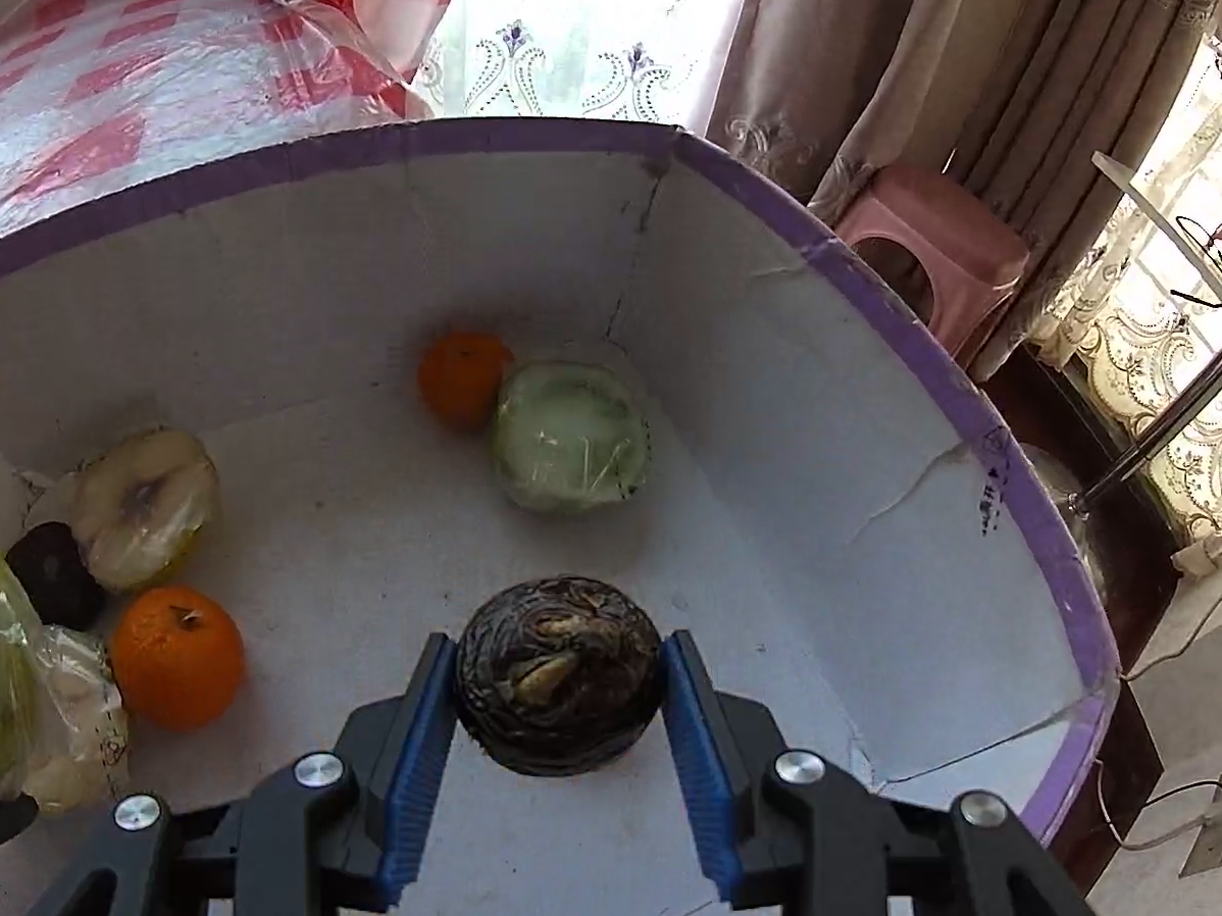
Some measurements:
(1) Looking at the pale green fruit seen at <571, 439>, how wide is it?
[A] 0.22 m
[B] 0.06 m
[C] 0.14 m
[D] 0.09 m
Solution: B
(2) Of the box and the pale green fruit seen at <571, 439>, which is a longer way from the camera?
[A] the pale green fruit
[B] the box
Solution: A
(3) the depth at the orange?
[A] 1.16 m
[B] 0.59 m
[C] 0.30 m
[D] 0.15 m
Solution: D
(4) How far off is the dark fruit seen at <561, 673> from whoever took this picture?
[A] 0.07 m
[B] 0.10 m
Solution: B
